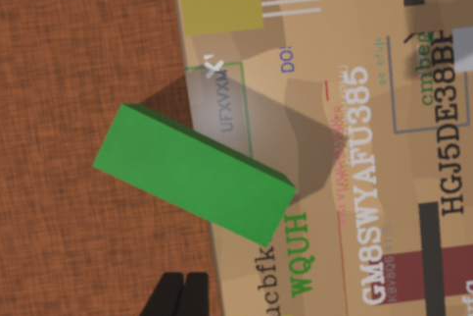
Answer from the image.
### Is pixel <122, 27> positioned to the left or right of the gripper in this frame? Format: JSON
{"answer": "left"}

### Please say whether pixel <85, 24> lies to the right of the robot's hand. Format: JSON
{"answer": false}

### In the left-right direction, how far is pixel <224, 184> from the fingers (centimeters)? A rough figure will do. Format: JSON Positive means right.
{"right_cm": 1}

